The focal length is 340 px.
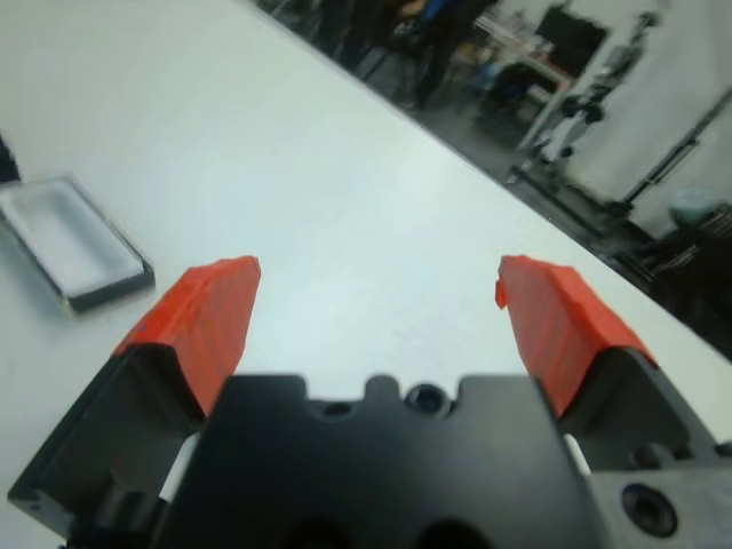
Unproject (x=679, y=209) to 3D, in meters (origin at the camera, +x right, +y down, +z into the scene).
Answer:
(1.462, -0.417, 1.624)

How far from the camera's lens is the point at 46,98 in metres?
0.291

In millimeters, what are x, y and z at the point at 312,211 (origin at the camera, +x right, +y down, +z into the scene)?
(-64, -85, 340)

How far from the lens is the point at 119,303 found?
20.1cm

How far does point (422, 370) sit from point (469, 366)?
0.048m

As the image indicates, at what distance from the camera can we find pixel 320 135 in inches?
18.16

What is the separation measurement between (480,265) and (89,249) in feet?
1.153

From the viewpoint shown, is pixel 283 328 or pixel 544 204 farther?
pixel 544 204

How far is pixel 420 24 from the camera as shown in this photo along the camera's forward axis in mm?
1773

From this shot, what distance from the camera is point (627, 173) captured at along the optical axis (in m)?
1.868

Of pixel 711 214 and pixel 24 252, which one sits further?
pixel 711 214

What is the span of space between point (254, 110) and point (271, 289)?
0.303m

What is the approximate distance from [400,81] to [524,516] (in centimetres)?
259.1

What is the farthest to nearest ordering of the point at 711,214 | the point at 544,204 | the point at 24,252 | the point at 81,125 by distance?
the point at 544,204 > the point at 711,214 > the point at 81,125 > the point at 24,252

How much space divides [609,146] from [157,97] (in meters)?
2.233

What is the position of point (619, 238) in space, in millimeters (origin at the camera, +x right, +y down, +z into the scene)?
(1380, -330, 1937)

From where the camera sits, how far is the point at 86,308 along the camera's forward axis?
18.5 cm

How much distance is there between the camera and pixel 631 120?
1770 mm

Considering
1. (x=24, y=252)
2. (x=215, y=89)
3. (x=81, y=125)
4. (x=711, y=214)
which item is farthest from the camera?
(x=711, y=214)

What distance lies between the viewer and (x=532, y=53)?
1.914 m

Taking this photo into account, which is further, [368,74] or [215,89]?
[368,74]

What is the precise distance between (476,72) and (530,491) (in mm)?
3012

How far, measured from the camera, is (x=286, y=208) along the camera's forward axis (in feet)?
1.063
